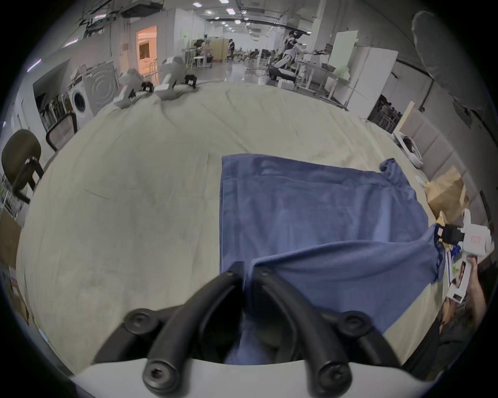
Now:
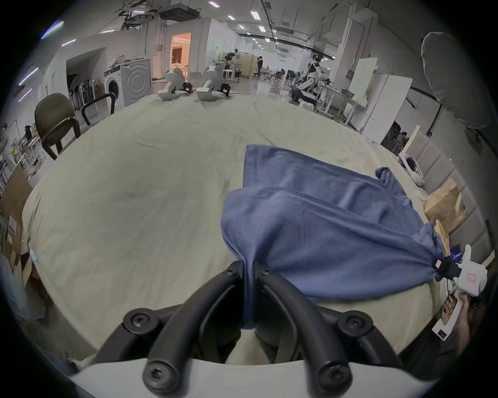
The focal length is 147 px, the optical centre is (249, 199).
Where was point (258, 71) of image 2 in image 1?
[231, 54]
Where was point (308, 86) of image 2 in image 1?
[285, 63]
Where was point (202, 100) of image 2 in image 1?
[164, 99]
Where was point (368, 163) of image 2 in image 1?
[371, 156]
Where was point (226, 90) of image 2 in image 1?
[192, 81]
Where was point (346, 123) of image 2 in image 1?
[329, 98]
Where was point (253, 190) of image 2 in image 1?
hidden
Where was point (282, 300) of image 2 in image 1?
on the gripper
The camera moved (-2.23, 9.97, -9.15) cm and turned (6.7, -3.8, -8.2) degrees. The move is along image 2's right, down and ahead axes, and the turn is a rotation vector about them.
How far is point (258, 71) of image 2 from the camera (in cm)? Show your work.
Same point in image 1: (231, 54)
Lens distortion: too large to triangulate
Depth ~ 492.9 cm
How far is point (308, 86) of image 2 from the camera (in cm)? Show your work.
Same point in image 1: (285, 63)
Lens distortion: too large to triangulate
Depth ~ 290.5 cm
